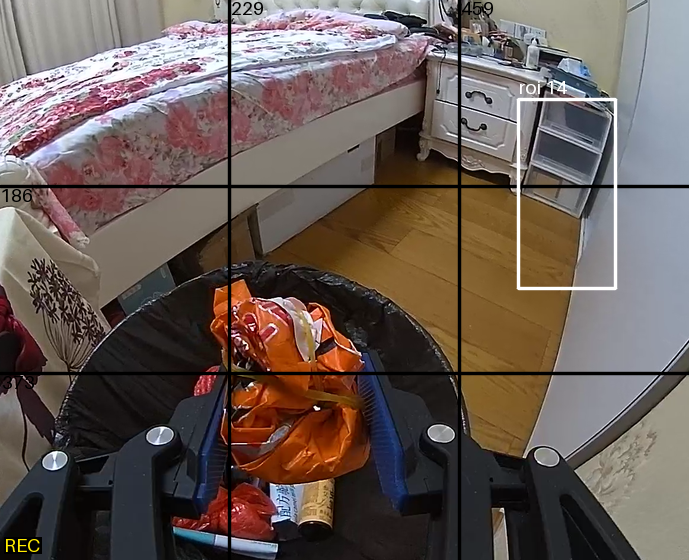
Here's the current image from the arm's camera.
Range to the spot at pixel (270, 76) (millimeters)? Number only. 786
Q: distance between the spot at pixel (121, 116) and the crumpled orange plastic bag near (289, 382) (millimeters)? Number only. 684
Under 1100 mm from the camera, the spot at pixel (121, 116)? yes
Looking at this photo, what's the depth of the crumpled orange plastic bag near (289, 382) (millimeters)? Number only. 83
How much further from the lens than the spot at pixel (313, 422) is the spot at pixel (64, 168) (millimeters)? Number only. 383
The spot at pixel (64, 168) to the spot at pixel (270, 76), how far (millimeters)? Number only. 538
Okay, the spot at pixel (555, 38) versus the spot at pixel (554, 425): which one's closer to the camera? spot at pixel (554, 425)
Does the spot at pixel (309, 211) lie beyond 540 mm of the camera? yes
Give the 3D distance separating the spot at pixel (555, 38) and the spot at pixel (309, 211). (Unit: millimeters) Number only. 1543
